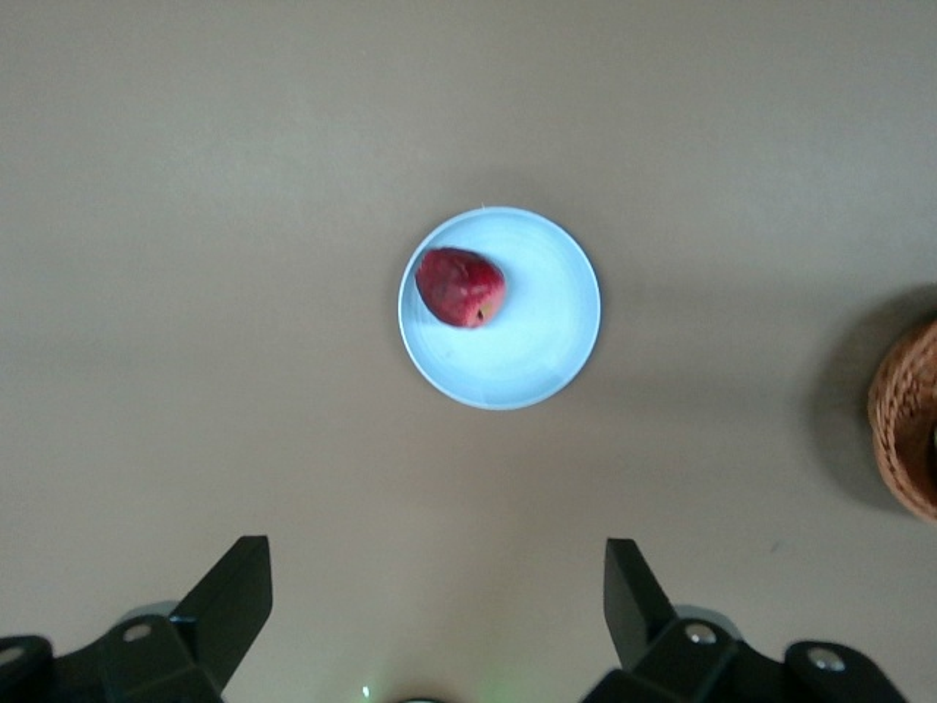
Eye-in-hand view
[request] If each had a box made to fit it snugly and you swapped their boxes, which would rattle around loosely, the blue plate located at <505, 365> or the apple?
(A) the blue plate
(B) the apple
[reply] B
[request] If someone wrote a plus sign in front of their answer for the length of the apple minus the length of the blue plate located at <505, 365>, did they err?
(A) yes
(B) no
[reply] A
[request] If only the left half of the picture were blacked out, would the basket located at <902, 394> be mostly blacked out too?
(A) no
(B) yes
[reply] A
